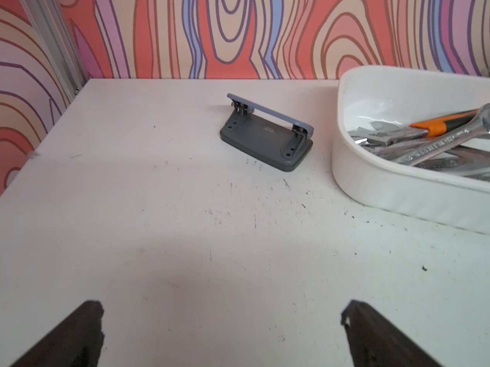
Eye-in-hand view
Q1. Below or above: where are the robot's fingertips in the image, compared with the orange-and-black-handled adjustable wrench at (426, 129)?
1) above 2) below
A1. 2) below

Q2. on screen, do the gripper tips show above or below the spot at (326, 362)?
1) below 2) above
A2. 2) above

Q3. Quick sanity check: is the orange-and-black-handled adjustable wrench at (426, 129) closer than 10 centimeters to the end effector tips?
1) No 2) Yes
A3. 1) No

